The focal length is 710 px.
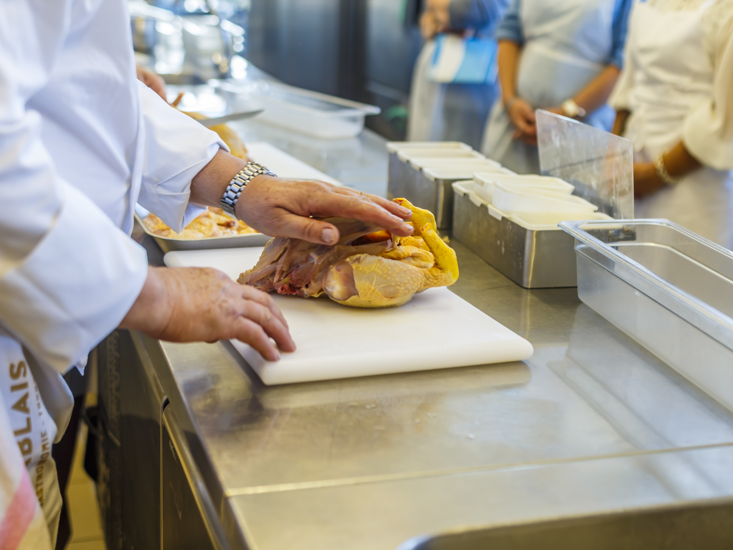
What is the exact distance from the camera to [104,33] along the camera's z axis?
0.78 meters

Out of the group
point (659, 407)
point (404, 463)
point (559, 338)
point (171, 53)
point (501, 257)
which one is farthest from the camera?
point (171, 53)

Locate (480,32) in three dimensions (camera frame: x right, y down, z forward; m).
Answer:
(0.50, -1.07, 3.13)

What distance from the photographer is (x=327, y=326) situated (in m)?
0.95

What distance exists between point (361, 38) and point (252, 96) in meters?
3.19

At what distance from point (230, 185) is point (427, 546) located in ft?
2.15

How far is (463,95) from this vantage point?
338 cm

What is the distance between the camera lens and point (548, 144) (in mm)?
1386

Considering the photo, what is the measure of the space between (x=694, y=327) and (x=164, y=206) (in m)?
0.78

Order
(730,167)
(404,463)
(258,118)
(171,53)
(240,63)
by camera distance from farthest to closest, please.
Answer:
(171,53), (240,63), (258,118), (730,167), (404,463)

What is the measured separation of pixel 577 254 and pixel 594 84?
1898mm

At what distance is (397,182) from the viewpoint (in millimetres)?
1712

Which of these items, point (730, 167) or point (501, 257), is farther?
point (730, 167)

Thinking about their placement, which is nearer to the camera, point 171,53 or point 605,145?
point 605,145

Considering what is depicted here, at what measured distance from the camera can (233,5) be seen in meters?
6.07

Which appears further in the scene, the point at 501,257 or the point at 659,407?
the point at 501,257

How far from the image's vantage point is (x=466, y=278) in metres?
1.25

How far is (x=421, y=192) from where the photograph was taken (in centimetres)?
157

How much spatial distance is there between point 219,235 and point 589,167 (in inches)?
26.6

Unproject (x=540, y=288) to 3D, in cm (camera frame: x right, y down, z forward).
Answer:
(30, 2, 122)

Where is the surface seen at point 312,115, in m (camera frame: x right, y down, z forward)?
(-0.18, -0.53, 2.37)

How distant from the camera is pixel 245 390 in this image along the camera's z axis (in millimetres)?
823

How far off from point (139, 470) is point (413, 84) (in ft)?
11.4
